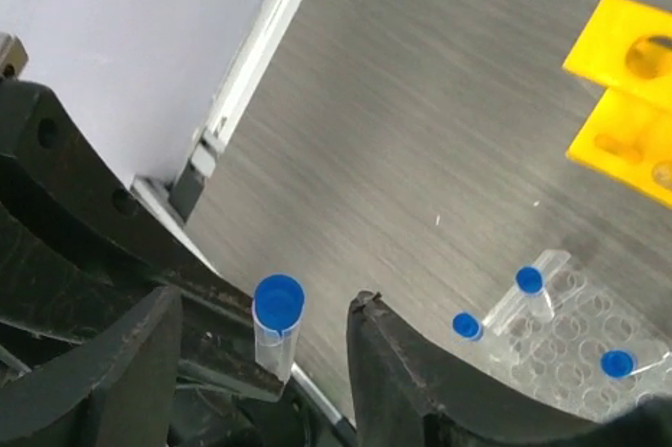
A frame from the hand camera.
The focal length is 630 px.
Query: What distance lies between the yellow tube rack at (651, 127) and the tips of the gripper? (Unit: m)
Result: 0.298
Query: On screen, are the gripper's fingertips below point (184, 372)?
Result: no
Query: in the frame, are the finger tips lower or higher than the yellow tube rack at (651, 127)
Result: lower
